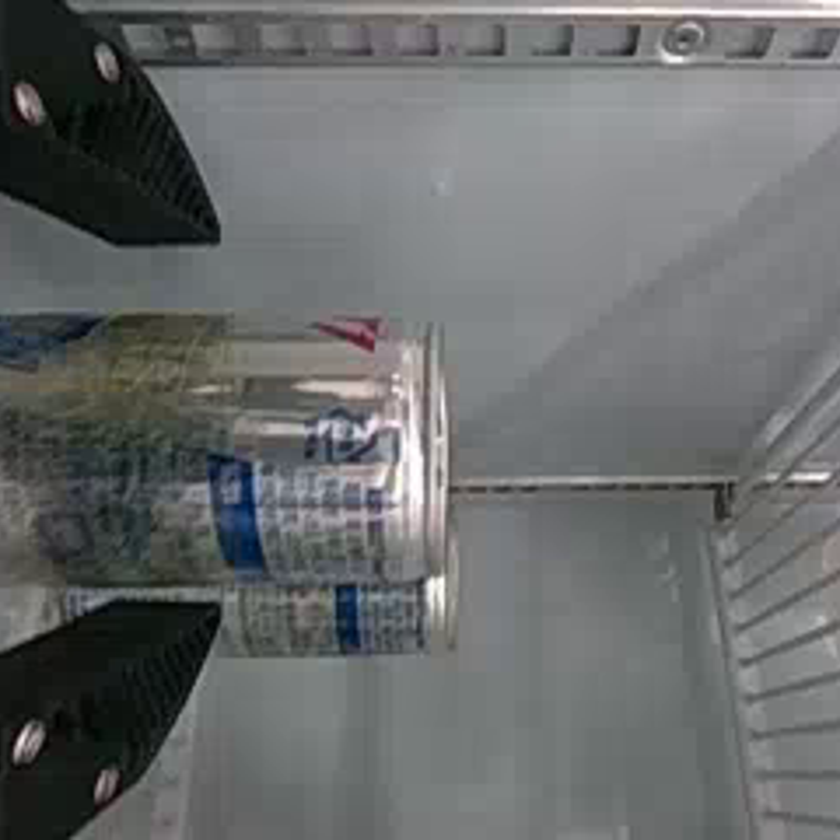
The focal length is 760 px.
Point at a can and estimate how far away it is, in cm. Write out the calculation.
Pixel: (92, 449)
Edge pixels: (148, 316), (148, 582)
Apparent size = 582 - 316 = 266 px
Actual size: about 4.8 cm
Depth = focal length * actual size / apparent size = 760 * 4.8 / 266 = 13.7 cm
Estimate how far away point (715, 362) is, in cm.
29.5
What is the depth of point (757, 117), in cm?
18.1
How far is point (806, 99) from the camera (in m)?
0.18
